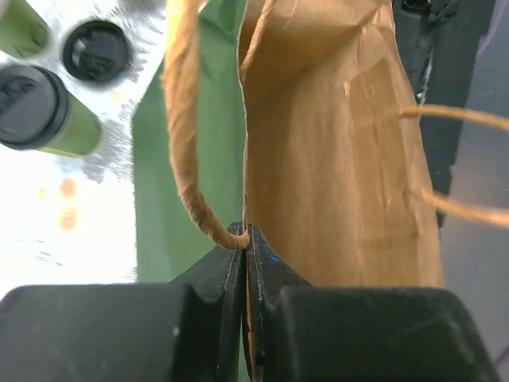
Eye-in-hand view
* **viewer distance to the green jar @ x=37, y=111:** 306 millimetres
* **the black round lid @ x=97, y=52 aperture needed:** 89 millimetres
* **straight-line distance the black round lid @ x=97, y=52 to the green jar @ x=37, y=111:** 166 millimetres
